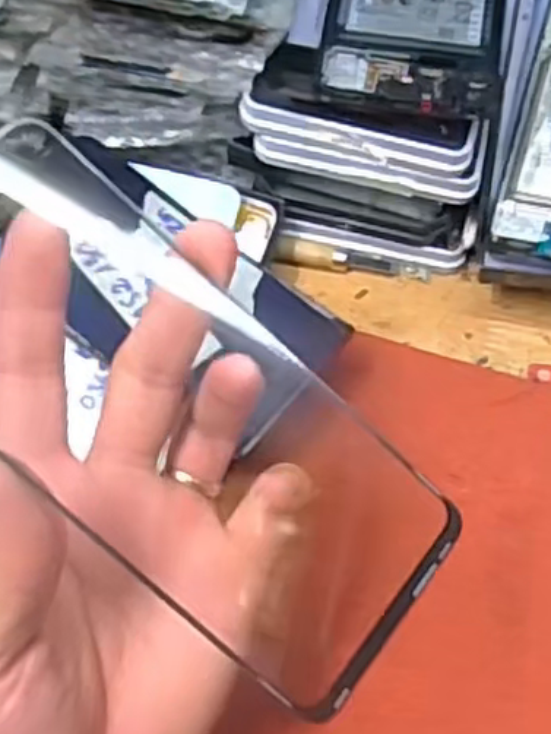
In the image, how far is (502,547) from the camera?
1.203ft

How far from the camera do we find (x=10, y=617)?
9.02 inches

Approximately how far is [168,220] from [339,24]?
0.355 feet

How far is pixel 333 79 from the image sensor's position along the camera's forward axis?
37.9 centimetres

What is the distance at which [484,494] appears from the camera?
1.242 feet

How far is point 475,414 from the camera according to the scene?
1.285ft

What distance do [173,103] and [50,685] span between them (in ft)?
0.840

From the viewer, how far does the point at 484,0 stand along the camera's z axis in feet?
1.262

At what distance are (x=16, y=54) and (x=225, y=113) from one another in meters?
0.090

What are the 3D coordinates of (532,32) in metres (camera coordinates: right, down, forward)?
(0.123, -0.157, 0.436)

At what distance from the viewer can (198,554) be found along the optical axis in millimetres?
279

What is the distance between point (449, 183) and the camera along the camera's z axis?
39.7 cm

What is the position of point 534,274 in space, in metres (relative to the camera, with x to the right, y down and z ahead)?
(0.113, -0.040, 0.391)

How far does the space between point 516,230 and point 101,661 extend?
24.9cm

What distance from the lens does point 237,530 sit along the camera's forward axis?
28.4cm

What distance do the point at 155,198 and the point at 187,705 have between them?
0.225 m

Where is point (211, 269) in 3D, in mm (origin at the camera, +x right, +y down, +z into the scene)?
(-17, -26, 257)
